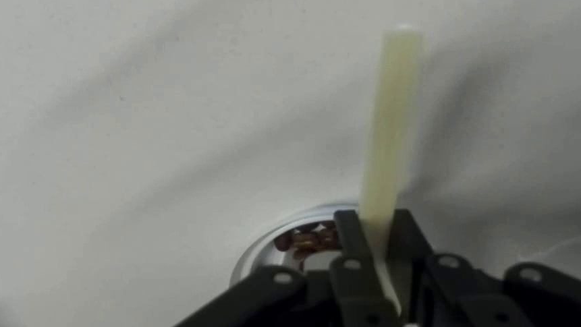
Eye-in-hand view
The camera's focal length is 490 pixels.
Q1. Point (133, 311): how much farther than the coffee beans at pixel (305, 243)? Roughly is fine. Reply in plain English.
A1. Just about 52 mm.

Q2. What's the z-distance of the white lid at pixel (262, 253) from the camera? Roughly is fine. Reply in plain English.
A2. It's about 218 mm away.

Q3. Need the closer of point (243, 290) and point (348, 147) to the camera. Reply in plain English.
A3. point (243, 290)

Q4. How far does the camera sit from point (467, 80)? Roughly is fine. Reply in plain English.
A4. Point (467, 80) sits about 171 mm away.

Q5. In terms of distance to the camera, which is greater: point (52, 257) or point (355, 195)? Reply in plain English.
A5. The more distant is point (52, 257).

